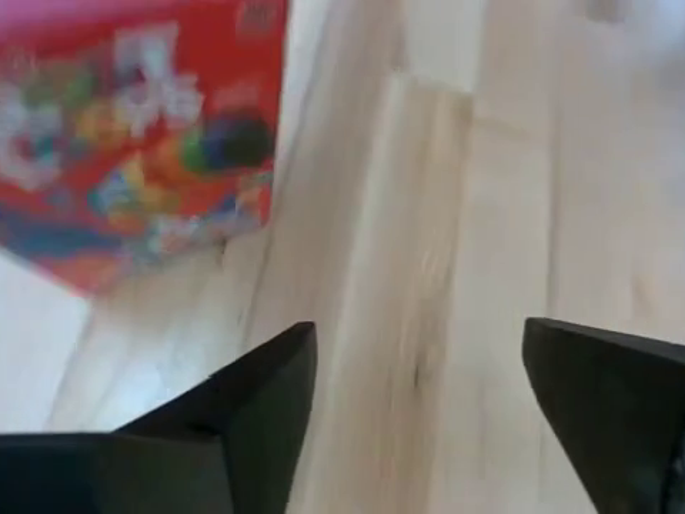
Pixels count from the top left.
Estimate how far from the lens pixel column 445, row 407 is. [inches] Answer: 7.7 inches.
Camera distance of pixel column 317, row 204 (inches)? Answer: 8.7 inches.
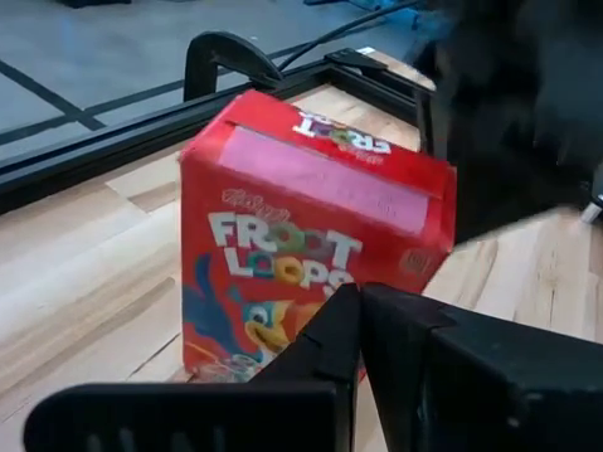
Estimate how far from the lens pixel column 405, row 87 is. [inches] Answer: 18.6 inches.
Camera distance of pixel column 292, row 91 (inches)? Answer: 16.7 inches.
